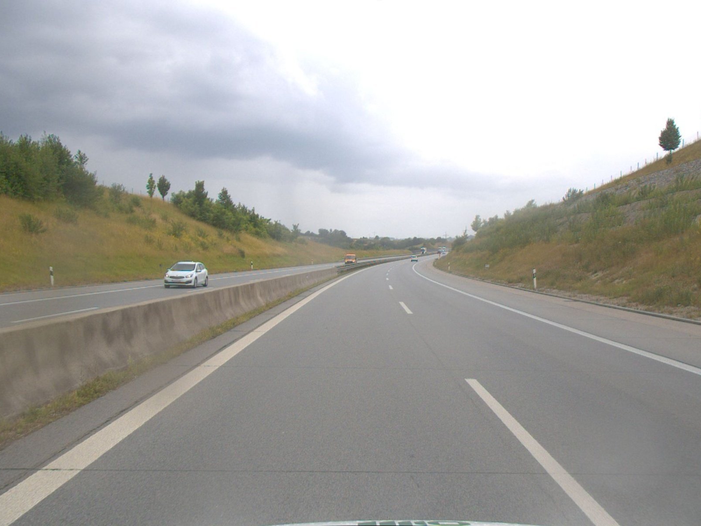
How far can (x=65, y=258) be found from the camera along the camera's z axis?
49.4 meters

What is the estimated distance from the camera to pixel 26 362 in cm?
719

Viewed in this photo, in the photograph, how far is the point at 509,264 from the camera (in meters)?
61.4

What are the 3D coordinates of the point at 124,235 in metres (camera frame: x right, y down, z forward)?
(-22.37, -2.58, 70.99)

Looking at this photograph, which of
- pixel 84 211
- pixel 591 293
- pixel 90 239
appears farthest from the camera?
pixel 84 211

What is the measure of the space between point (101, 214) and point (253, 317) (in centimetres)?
6537

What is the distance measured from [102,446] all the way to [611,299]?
24.9 m

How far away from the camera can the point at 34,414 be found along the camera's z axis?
6730mm

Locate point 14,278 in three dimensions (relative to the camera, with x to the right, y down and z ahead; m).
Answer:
(-17.92, 0.81, 38.45)

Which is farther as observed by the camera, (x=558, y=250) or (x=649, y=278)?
(x=558, y=250)

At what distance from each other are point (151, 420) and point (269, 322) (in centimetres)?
1048

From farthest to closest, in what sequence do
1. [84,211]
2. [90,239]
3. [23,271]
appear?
1. [84,211]
2. [90,239]
3. [23,271]

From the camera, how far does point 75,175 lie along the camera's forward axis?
77275 mm

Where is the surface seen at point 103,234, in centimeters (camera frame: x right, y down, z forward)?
(-2262, -245, 6565)

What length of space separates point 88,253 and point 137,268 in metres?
6.25

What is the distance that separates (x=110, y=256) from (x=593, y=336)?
162 feet

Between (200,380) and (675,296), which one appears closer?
(200,380)

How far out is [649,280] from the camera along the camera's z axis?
28736mm

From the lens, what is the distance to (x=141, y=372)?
933 centimetres

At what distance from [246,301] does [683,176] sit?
46.4m

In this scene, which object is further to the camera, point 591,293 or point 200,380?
point 591,293

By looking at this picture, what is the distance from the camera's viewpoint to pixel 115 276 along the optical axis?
51534mm

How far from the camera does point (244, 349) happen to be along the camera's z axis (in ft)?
40.2
